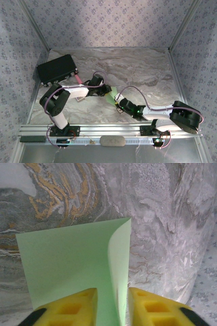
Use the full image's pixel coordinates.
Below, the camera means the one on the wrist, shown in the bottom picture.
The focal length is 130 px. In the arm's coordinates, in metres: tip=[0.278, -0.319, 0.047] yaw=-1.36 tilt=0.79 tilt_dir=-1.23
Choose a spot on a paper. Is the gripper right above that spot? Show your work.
Paper: at (75, 261)
Going straight down, the gripper lands at: (88, 278)
Offset right in the image ≈ -0.009 m
Offset up in the image ≈ 0.018 m
Image right, in the arm's axes = (cos(yaw), sin(yaw)) = (cos(-1.36), sin(-1.36)) = (0.209, -0.978)
Image up, in the arm's axes = (-sin(yaw), cos(yaw)) = (0.978, 0.209)
Move = offset right × image right + offset up × image up = -0.009 × (0.209, -0.978) + 0.018 × (0.978, 0.209) = (0.016, 0.013) m
Goal = tip + move = (0.278, -0.319) + (0.016, 0.013) = (0.294, -0.306) m
Length of the move = √(0.016² + 0.013²) = 0.021 m
Lined up (within 0.02 m)? 0.021 ≥ 0.02, so no
